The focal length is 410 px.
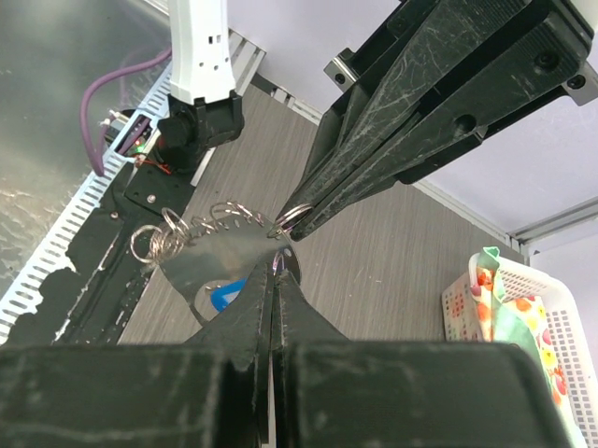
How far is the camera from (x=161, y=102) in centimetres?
60.7

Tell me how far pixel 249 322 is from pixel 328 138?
0.431ft

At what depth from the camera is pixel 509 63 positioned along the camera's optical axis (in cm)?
14.5

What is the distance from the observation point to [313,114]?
0.796 metres

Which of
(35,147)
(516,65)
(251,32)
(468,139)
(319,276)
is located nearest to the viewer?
(516,65)

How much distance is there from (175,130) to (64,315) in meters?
0.245

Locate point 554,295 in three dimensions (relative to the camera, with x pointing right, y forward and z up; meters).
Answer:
(0.470, 0.758, -0.132)

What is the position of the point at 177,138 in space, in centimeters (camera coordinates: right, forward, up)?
(-14.6, 48.1, 10.3)

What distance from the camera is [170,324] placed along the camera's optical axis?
0.488m

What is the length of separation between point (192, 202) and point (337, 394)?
1.846 ft

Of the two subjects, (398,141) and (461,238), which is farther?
(461,238)

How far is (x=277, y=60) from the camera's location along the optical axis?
780 mm

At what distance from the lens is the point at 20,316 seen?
0.412m

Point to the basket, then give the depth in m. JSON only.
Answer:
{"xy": [460, 308], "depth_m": 0.669}

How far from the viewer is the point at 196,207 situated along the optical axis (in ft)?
1.870

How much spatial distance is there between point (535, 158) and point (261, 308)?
0.866 metres

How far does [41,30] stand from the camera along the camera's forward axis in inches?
21.96

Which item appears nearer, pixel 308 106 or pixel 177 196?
pixel 177 196
